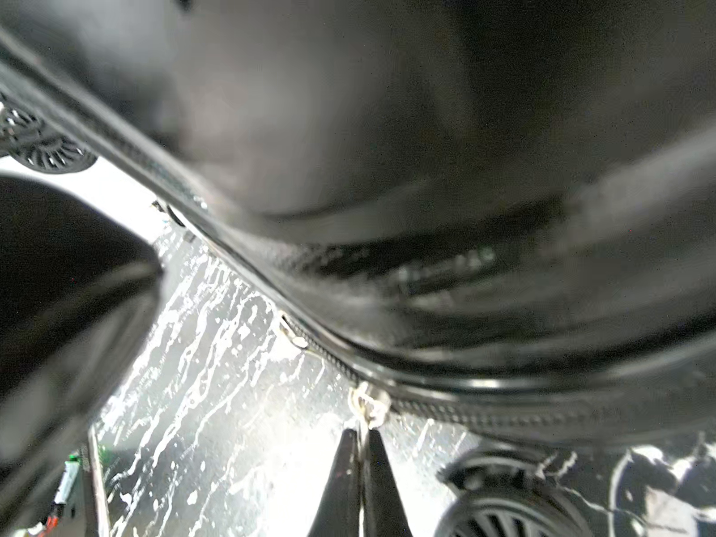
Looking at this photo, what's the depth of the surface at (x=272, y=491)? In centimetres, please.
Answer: Its depth is about 19.4 centimetres.
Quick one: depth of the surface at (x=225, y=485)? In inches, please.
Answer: The camera is 8.6 inches from the surface at (x=225, y=485).
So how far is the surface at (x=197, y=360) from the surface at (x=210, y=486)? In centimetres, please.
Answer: It comes to 11.7 centimetres.
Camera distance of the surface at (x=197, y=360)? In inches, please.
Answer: That's 12.1 inches.
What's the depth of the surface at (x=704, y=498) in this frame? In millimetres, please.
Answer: Estimated at 97 millimetres.
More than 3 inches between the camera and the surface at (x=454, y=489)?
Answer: Yes.
